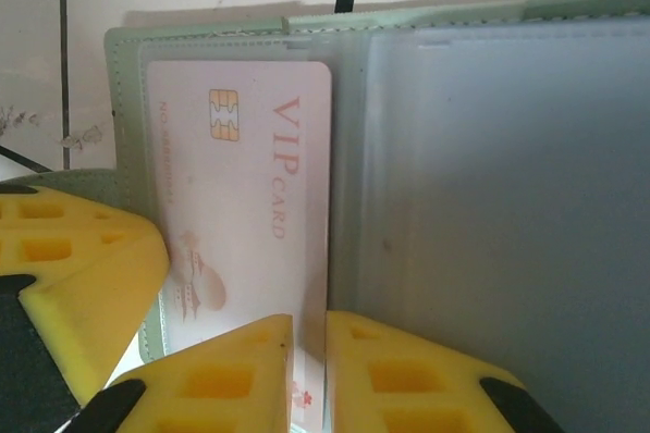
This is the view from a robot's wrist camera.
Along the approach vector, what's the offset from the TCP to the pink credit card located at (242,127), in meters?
0.023 meters.

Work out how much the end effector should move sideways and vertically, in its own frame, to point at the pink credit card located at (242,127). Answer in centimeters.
Left 1.5 centimeters; up 3.9 centimeters.

